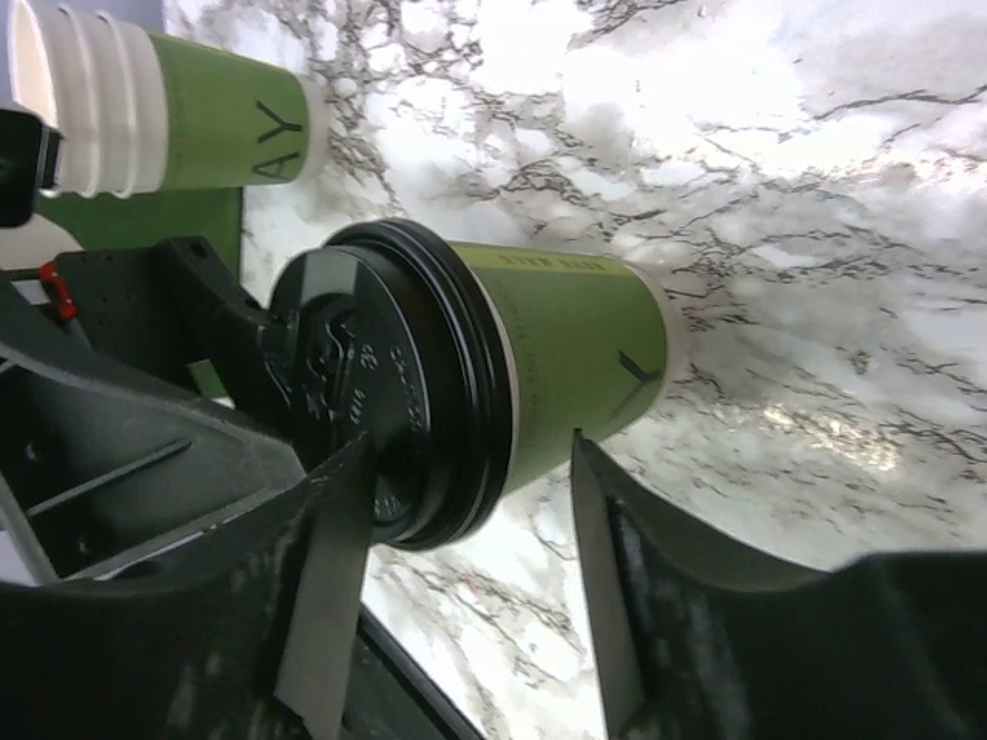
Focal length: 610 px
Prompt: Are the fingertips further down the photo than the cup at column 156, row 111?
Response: yes

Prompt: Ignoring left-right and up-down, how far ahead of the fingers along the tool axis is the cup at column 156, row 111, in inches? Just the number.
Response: 8.0

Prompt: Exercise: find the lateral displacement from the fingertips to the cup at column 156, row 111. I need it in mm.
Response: left by 157

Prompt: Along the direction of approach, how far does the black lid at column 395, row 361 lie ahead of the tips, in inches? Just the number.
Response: 0.3

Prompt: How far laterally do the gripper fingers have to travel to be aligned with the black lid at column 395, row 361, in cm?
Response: left by 1.7

